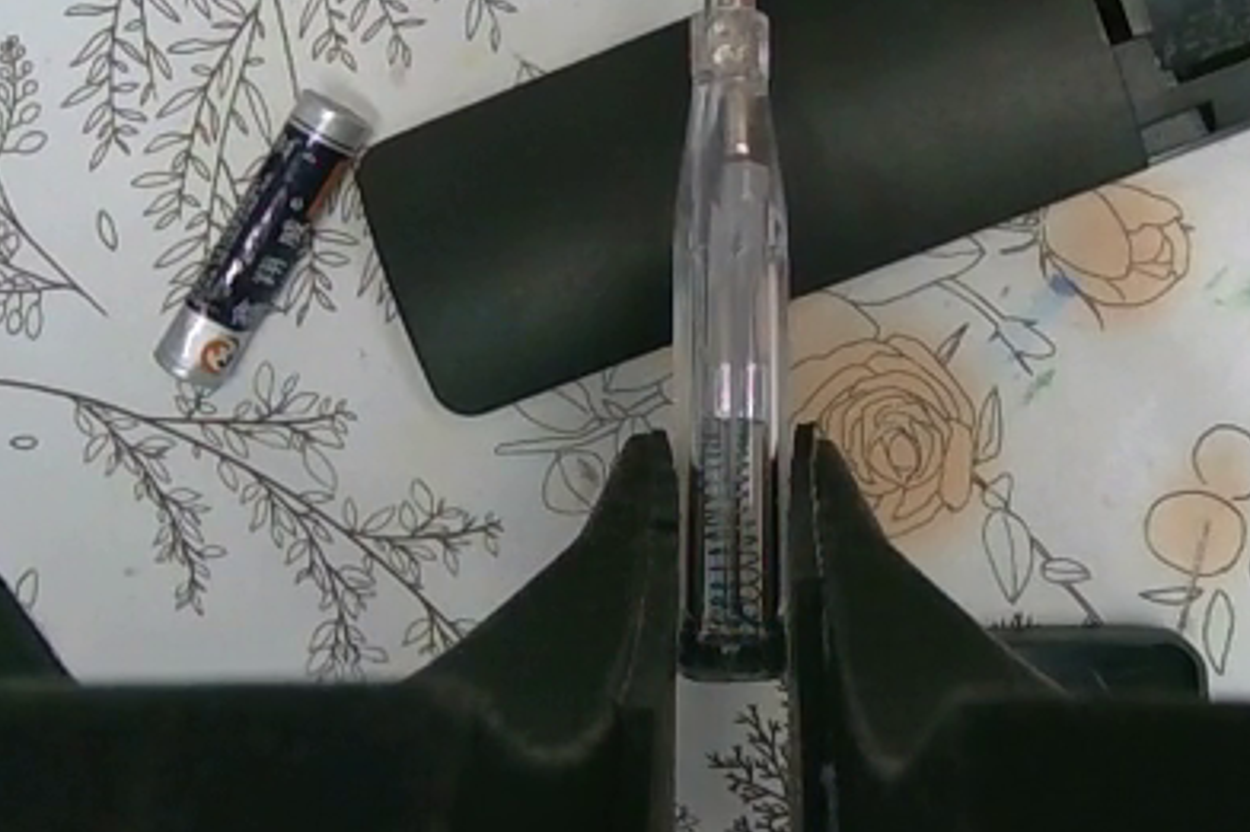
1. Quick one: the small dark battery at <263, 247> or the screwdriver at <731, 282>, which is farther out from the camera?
the small dark battery
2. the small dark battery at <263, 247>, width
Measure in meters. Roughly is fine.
about 0.01 meters
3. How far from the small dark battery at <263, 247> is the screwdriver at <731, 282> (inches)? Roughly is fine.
about 3 inches
